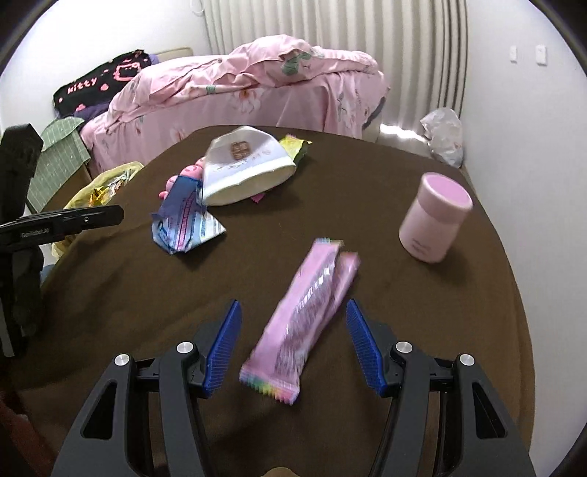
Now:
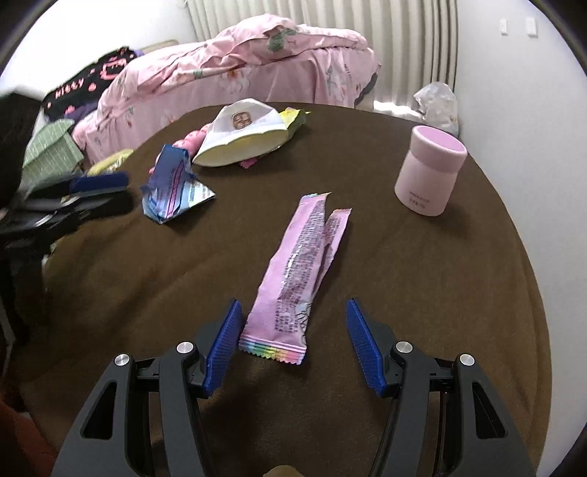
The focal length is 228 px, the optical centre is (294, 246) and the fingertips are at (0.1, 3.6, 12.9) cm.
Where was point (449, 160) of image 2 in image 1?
[454, 213]
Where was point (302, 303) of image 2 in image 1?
[301, 350]
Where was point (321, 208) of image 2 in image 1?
[331, 259]
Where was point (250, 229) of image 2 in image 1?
[259, 269]
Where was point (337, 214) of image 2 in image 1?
[343, 258]
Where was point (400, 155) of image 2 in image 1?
[405, 195]
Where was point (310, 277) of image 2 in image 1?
[312, 326]
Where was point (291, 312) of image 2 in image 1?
[290, 356]
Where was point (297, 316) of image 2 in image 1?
[295, 360]
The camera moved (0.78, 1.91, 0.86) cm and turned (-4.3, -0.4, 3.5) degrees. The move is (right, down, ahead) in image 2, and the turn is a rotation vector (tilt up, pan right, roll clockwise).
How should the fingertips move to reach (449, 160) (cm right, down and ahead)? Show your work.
In image 1: (454, 213)
Lens distortion: too large to triangulate
Estimated depth ~ 13.0 cm
Right of the camera ~ 11.5 cm
Down from the camera ~ -6.4 cm
Offset = (right, down, depth) - fingertips = (11.5, -6.4, 13.0) - (0.1, 3.6, 12.9) = (11.4, -10.0, 0.1) cm
Between the fingers? no
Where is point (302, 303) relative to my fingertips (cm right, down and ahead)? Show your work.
In image 1: (301, 350)
Lens distortion: too large to triangulate
Estimated depth ~ 11.5 cm
Right of the camera = (x - centre x) * depth / focal length = (302 - 294) * 11.5 / 228 = 0.4 cm
Down from the camera = (y - centre y) * depth / focal length = (303 - 246) * 11.5 / 228 = 2.9 cm
Offset = (right, down, depth) - fingertips = (0.4, 2.9, 11.5) - (0.1, 3.6, 12.9) = (0.3, -0.7, -1.4) cm
Between the fingers? maybe
